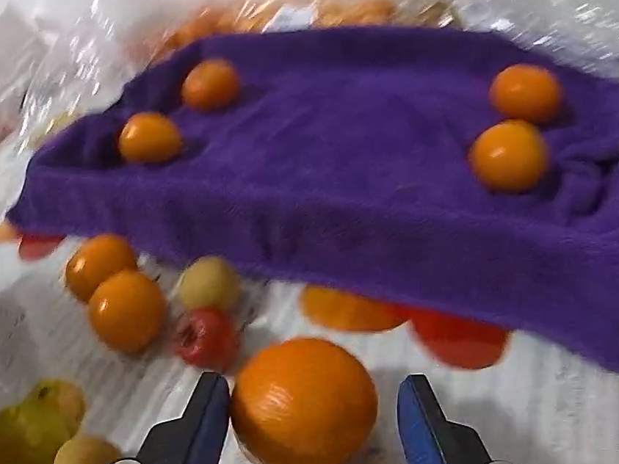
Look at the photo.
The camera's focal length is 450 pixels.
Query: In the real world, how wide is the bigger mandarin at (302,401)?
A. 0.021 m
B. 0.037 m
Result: B
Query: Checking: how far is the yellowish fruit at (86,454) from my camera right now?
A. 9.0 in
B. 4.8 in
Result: B
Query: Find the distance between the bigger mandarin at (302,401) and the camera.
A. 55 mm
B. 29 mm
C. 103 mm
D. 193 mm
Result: C
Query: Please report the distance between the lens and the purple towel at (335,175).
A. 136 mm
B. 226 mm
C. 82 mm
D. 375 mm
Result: B
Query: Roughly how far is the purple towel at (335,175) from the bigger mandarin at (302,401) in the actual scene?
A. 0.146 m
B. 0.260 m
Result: A
